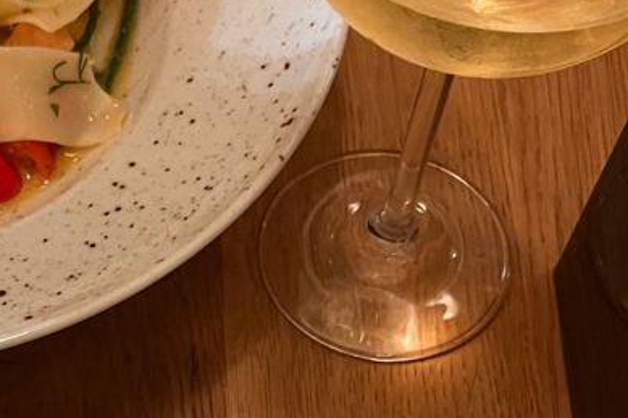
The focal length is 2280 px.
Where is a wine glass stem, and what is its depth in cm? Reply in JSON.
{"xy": [412, 162], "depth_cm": 68.6}
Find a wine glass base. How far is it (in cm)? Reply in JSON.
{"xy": [378, 270], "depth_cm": 72.1}
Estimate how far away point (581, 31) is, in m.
0.580
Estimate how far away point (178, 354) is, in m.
0.711
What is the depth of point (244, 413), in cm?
69.8
